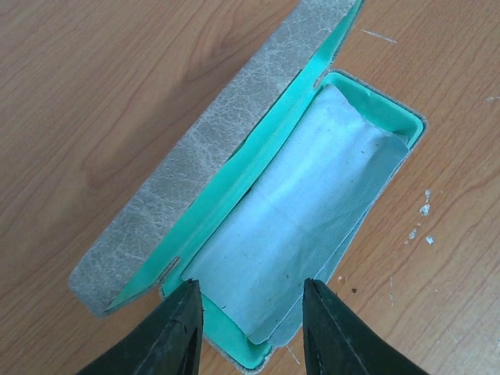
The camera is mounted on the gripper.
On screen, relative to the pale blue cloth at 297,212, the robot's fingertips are lower.
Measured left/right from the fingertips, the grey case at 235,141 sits 6mm to the left.
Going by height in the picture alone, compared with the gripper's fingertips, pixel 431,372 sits lower.
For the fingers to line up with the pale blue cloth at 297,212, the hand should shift 26mm to the right.
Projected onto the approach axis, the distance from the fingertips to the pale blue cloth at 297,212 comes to 79mm.
